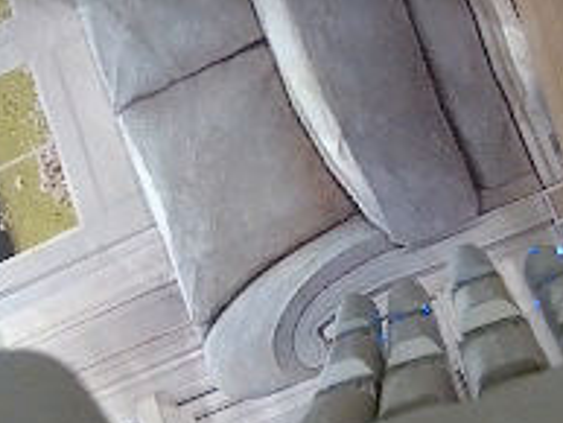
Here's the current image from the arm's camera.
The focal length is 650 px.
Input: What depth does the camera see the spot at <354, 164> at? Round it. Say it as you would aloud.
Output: fifty-three centimetres
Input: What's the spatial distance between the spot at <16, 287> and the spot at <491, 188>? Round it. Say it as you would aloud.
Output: forty-two centimetres
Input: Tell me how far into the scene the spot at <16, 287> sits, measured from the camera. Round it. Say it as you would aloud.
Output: fifty-nine centimetres
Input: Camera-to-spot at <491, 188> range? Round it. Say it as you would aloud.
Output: fifty-two centimetres
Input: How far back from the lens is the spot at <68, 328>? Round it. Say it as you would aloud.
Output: fifty-eight centimetres
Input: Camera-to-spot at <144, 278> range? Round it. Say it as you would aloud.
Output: fifty-seven centimetres
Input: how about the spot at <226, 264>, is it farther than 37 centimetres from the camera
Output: yes
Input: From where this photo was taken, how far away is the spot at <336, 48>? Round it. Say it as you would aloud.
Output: fifty-five centimetres
